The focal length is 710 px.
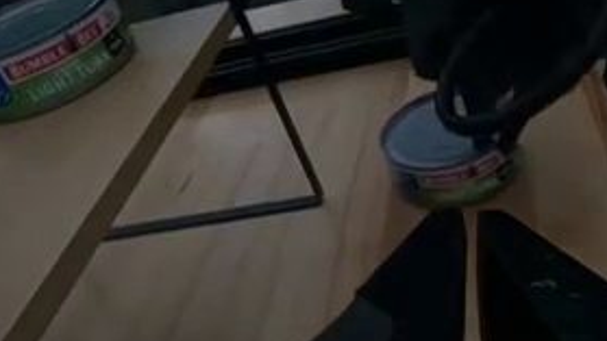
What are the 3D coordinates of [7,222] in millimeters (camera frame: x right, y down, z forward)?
(-107, 19, 280)

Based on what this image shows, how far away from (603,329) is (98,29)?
329 millimetres

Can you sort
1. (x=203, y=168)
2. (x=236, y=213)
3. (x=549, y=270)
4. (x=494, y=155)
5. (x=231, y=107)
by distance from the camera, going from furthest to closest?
(x=231, y=107), (x=203, y=168), (x=236, y=213), (x=494, y=155), (x=549, y=270)

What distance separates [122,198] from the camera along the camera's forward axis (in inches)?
11.20

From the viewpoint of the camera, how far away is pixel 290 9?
748mm

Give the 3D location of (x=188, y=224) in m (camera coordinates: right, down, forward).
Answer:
(-0.077, 0.037, 0.508)

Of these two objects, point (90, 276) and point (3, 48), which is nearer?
point (3, 48)

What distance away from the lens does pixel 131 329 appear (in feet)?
1.46

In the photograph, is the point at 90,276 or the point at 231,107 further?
the point at 231,107

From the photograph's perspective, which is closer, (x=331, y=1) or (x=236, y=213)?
(x=236, y=213)

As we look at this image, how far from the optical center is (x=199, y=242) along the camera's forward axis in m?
0.49

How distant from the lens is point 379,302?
2.91 inches

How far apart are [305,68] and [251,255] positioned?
0.23 meters

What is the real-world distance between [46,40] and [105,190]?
0.10m

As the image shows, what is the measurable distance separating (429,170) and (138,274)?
206mm

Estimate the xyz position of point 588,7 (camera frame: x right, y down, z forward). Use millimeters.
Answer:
(101, -58, 236)

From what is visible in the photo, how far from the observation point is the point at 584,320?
0.07 meters

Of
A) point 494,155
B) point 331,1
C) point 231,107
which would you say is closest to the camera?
point 494,155

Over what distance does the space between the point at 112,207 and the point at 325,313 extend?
0.15 meters

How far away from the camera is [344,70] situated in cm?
61.7

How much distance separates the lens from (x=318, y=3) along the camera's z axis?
73.9 centimetres

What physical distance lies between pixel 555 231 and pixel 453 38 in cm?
15.0

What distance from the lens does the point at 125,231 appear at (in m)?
0.53
